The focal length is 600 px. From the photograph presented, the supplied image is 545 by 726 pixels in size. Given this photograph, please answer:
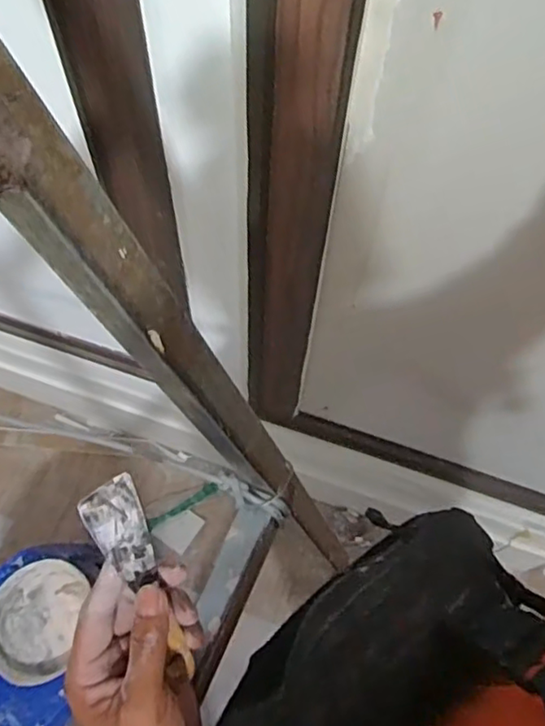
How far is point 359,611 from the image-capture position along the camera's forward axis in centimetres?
40.7

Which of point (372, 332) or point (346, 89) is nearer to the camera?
point (346, 89)

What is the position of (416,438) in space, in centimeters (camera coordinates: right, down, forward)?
(26.4, 13.6, 113.0)

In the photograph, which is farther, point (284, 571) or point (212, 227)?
point (284, 571)

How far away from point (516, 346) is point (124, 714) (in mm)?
634

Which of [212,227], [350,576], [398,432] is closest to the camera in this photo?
[350,576]

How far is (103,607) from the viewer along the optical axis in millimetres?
392

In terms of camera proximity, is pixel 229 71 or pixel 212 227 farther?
pixel 212 227

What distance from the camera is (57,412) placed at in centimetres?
168.2

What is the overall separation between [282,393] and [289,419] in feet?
0.319

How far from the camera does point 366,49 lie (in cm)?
48.4

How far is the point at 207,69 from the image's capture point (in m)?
0.539

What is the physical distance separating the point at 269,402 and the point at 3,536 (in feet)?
2.702

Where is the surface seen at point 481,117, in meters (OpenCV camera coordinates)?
(0.181, -0.213, 0.509)

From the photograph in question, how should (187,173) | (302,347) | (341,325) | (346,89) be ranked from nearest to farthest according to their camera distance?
(346,89) < (187,173) < (341,325) < (302,347)

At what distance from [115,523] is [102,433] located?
1365mm

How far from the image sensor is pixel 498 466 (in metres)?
1.098

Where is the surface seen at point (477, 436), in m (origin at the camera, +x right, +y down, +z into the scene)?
(0.346, 0.123, 1.046)

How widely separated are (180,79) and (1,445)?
4.277 feet

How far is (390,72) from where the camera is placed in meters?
0.497

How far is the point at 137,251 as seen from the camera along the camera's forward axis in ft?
0.879

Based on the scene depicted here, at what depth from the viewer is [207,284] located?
917 millimetres

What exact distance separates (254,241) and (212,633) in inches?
18.15
